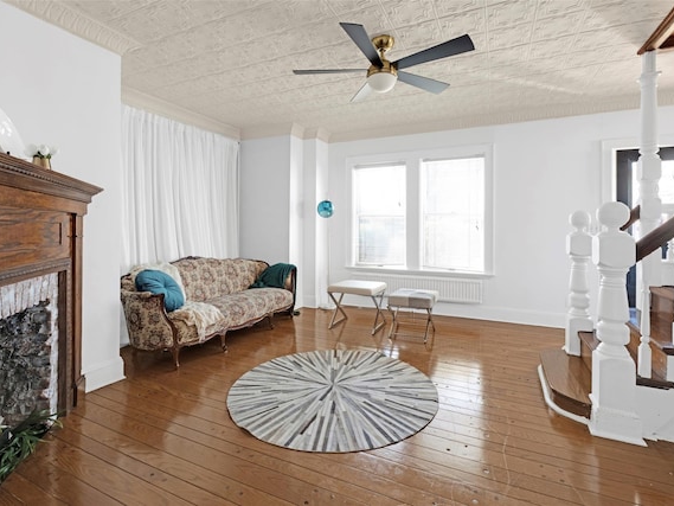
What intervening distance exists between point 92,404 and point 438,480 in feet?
8.04

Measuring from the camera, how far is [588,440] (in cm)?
224

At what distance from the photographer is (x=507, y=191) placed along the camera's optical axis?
5.18 m

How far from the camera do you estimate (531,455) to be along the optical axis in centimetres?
210

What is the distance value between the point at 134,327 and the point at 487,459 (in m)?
3.12

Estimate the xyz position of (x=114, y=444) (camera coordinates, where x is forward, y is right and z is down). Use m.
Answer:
(2.23, -1.33, 1.14)

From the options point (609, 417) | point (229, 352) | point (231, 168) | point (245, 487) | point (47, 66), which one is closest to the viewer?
point (245, 487)

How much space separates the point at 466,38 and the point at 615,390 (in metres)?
2.39

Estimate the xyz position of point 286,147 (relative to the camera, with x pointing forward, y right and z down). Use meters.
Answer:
(5.79, -0.79, -1.64)

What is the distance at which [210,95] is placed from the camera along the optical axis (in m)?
4.44

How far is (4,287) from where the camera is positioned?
191 cm

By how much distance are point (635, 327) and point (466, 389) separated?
139 cm

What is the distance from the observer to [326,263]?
648 cm

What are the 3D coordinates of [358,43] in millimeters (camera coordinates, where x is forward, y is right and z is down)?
(2527, 144, -1421)

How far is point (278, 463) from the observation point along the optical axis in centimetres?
203

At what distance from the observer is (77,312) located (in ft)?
8.76

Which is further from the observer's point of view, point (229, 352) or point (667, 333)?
point (229, 352)

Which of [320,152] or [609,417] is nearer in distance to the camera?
[609,417]

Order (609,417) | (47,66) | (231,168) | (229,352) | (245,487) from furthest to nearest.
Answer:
(231,168)
(229,352)
(47,66)
(609,417)
(245,487)

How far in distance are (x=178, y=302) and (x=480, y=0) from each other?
354 centimetres

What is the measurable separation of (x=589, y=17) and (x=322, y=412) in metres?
3.51

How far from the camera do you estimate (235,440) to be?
2.27 meters

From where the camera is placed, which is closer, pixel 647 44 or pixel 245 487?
pixel 245 487
